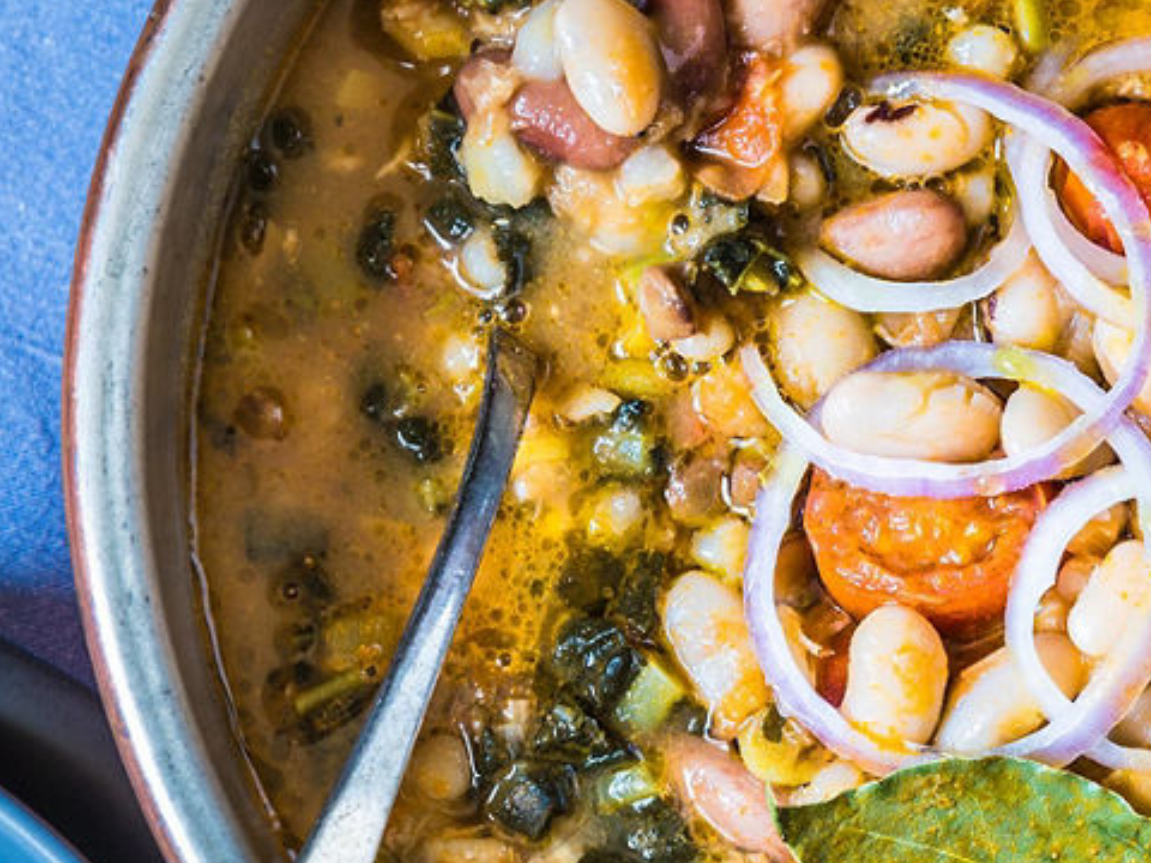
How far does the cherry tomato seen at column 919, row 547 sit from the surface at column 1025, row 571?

Best guess: 1.4 cm.

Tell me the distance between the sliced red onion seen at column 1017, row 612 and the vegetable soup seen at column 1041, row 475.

About 1.8 cm, straight-line.

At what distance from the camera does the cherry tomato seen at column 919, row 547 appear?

I'd say 40.4 cm.

